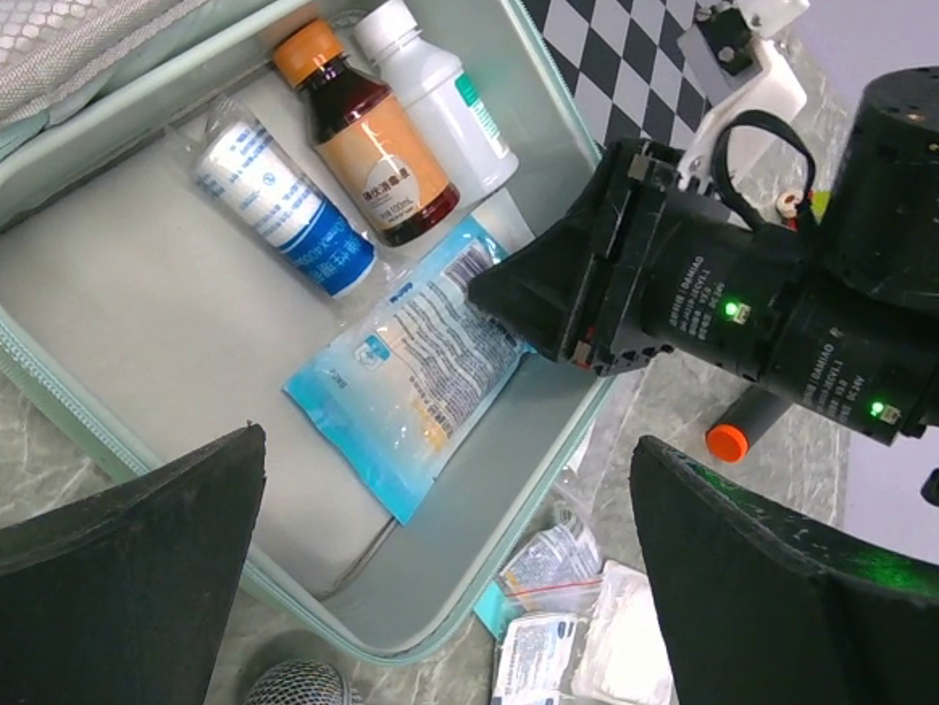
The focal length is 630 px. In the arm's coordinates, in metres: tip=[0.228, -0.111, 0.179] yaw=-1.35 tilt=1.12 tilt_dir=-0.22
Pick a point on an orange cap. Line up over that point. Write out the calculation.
Orange cap: at (313, 44)
Going straight down, the gripper lands at: (209, 427)
Offset right in the image: about 0.024 m
Offset up in the image: about 0.164 m
Image right, in the arm's axes = (cos(yaw), sin(yaw)) = (cos(-1.35), sin(-1.35)) = (0.219, -0.976)
Image up, in the arm's axes = (-sin(yaw), cos(yaw)) = (0.976, 0.219)
Move = offset right * image right + offset up * image up = 0.024 * (0.219, -0.976) + 0.164 * (0.976, 0.219) = (0.165, 0.012) m
Target = tip + move = (0.228, -0.111) + (0.165, 0.012) = (0.393, -0.099) m
Distance to move = sqrt(0.165^2 + 0.012^2) = 0.165 m
Lined up to begin with (within 0.02 m)? 0.165 >= 0.02, so no
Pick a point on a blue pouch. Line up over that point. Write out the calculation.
Blue pouch: at (399, 389)
Going straight down, the gripper lands at: (209, 427)
Offset right in the image: about 0.090 m
Offset up in the image: about 0.019 m
Image right, in the arm's axes = (cos(yaw), sin(yaw)) = (cos(-1.35), sin(-1.35)) = (0.219, -0.976)
Image up, in the arm's axes = (-sin(yaw), cos(yaw)) = (0.976, 0.219)
Move = offset right * image right + offset up * image up = 0.090 * (0.219, -0.976) + 0.019 * (0.976, 0.219) = (0.038, -0.084) m
Target = tip + move = (0.228, -0.111) + (0.038, -0.084) = (0.266, -0.195) m
Distance to move = sqrt(0.038^2 + (-0.084)^2) = 0.092 m
Lined up to begin with (within 0.02 m)? 0.092 >= 0.02, so no
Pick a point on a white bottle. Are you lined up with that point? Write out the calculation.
White bottle: at (434, 91)
Going straight down, the gripper lands at: (209, 427)
Offset right in the image: about 0.083 m
Offset up in the image: about 0.161 m
Image right, in the arm's axes = (cos(yaw), sin(yaw)) = (cos(-1.35), sin(-1.35)) = (0.219, -0.976)
Image up, in the arm's axes = (-sin(yaw), cos(yaw)) = (0.976, 0.219)
Move = offset right * image right + offset up * image up = 0.083 * (0.219, -0.976) + 0.161 * (0.976, 0.219) = (0.175, -0.046) m
Target = tip + move = (0.228, -0.111) + (0.175, -0.046) = (0.403, -0.157) m
Distance to move = sqrt(0.175^2 + (-0.046)^2) = 0.181 m
Lined up (within 0.02 m)? 0.181 >= 0.02, so no
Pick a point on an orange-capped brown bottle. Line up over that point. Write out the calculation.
Orange-capped brown bottle: at (373, 149)
Going straight down, the gripper lands at: (209, 427)
Offset right in the image: about 0.052 m
Offset up in the image: about 0.124 m
Image right, in the arm's axes = (cos(yaw), sin(yaw)) = (cos(-1.35), sin(-1.35)) = (0.219, -0.976)
Image up, in the arm's axes = (-sin(yaw), cos(yaw)) = (0.976, 0.219)
Move = offset right * image right + offset up * image up = 0.052 * (0.219, -0.976) + 0.124 * (0.976, 0.219) = (0.132, -0.024) m
Target = tip + move = (0.228, -0.111) + (0.132, -0.024) = (0.360, -0.135) m
Distance to move = sqrt(0.132^2 + (-0.024)^2) = 0.134 m
Lined up to begin with (within 0.02 m)? 0.134 >= 0.02, so no
